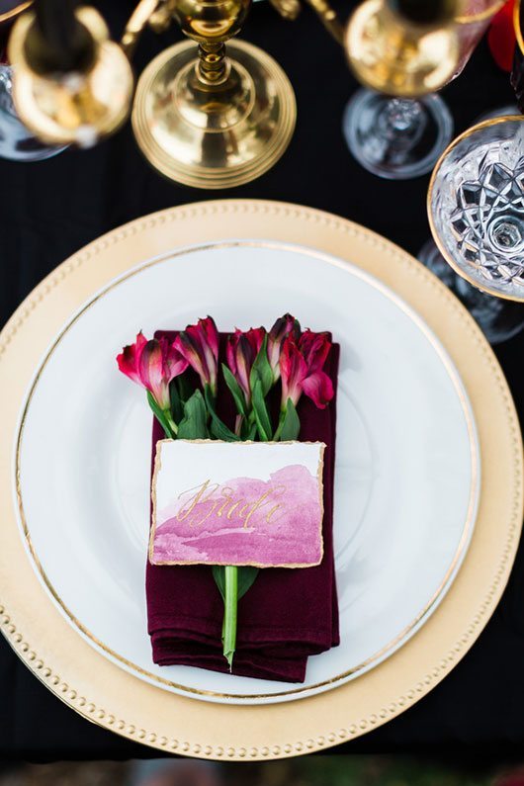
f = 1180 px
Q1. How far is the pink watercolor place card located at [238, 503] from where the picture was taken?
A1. 66.1 cm

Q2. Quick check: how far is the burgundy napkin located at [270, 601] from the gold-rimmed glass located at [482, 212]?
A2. 27.8 cm

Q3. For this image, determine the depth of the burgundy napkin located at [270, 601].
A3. 66.6 cm

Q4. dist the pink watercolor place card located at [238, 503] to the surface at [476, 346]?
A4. 17.8 cm

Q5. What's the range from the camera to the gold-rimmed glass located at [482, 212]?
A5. 74.1 cm

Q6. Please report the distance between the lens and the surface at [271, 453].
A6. 66.5 cm

